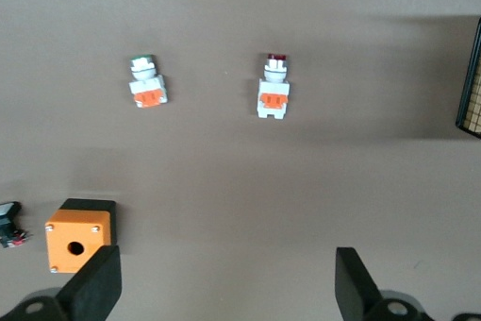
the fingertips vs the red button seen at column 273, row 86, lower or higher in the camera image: lower
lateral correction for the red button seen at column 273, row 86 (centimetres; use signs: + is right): +3.9
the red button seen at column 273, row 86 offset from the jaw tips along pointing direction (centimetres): 31.2
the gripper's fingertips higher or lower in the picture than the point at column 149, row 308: higher
